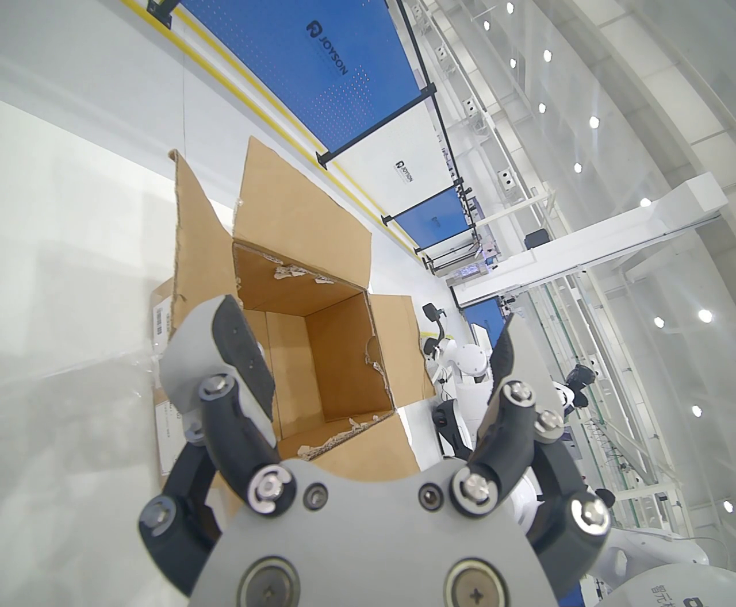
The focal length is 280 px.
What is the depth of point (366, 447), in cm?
35.8
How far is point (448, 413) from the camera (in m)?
2.67
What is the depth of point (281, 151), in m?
1.99
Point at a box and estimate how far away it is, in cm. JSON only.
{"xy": [343, 357], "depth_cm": 55.0}
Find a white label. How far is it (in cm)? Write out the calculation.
Pixel: (162, 312)
Endpoints: (160, 353), (162, 301)
Size in pixels = √((162 - 160)² + (353 - 301)²) = 52 px
Physical size ≈ 6.7 cm
Distance from the camera = focal length · physical size / size in pixels = 280 · 6.7 / 52 = 36.1 cm
